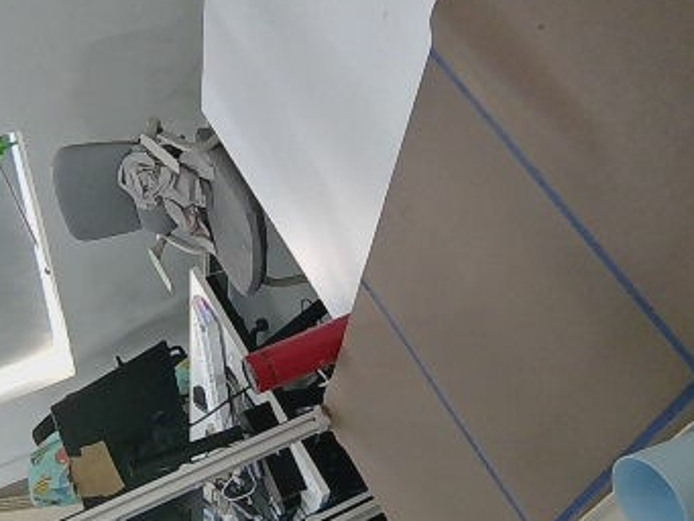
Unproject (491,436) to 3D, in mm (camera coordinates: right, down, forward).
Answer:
(164, 201, 1079)

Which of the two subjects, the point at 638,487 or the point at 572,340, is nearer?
the point at 638,487

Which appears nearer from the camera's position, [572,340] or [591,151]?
[591,151]

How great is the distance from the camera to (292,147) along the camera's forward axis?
5.137 ft

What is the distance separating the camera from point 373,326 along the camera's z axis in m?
1.260

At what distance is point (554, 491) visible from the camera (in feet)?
3.272

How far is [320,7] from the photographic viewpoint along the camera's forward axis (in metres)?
1.329

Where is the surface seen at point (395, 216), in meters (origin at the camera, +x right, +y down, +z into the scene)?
(0.056, -0.051, 1.111)

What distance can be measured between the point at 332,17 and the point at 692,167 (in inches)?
28.22

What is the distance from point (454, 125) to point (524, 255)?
14.7 cm

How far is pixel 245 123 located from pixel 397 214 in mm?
680

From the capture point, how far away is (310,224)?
5.251ft

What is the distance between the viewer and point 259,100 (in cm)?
162.3

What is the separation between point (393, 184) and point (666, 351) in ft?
1.331

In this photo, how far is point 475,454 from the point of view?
1.127 metres

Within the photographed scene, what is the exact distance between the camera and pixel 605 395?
87.0 cm

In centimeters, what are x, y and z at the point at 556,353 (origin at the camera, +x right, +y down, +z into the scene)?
(20.0, 8.9, 91.6)

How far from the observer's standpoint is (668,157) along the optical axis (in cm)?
71.5

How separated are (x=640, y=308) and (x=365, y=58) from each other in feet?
1.989

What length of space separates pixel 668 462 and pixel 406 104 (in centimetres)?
61.6
